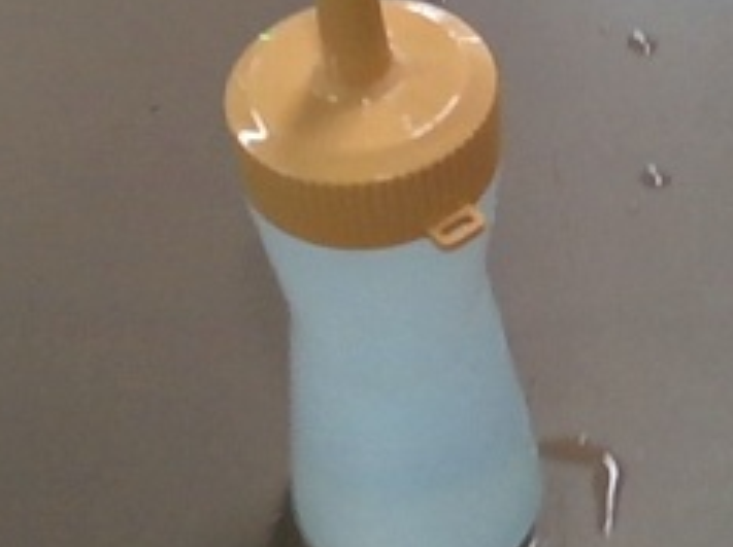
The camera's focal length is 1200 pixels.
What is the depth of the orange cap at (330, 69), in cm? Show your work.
True size ≈ 5.0 cm
Opposite edges: (233, 69), (496, 69)
Size in pixels = 496 - 233 = 263 px
Distance = focal length × true size / size in pixels = 1200 × 5.0 / 263 = 22.8 cm
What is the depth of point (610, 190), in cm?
41.3
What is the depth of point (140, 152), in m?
0.454
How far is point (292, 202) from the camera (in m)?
0.227
